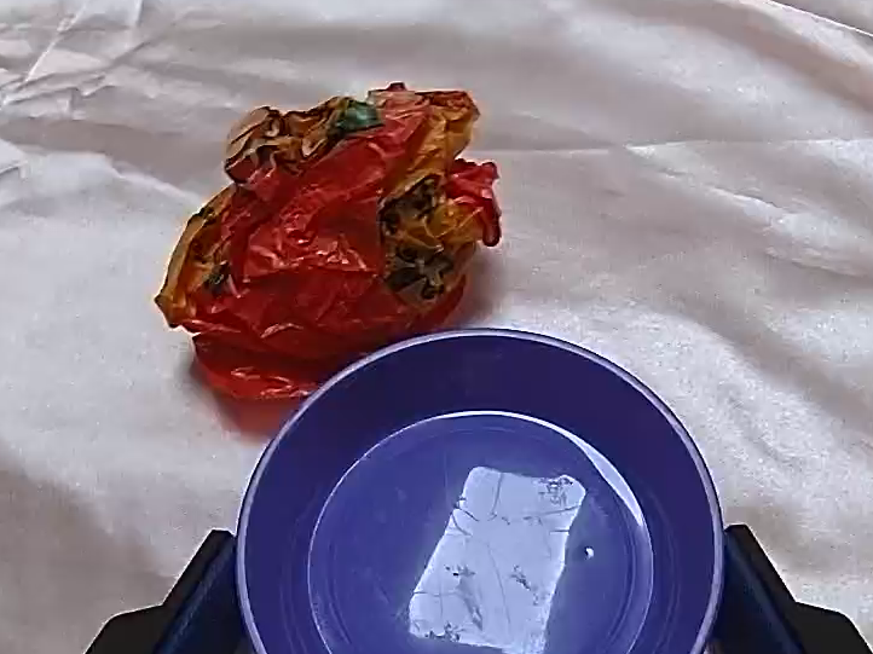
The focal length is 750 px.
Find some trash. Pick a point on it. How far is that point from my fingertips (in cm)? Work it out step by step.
Where the fingertips would meet: at (475, 560), depth ≈ 12.9 cm
Trash: at (348, 221), depth ≈ 12.9 cm
Ahead = object depth − fingertip depth = 12.9 − 12.9 = 0.0 cm
Right of the fingertips ≈ -2.2 cm
Down from the fingertips ≈ -6.0 cm
Distance = √(ahead² + right² + down²) = √(0.0² + (-2.2)² + (-6.0)²) = 6.4 cm
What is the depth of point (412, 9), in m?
0.220
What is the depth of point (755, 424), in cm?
13.5
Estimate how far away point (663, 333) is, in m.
0.148
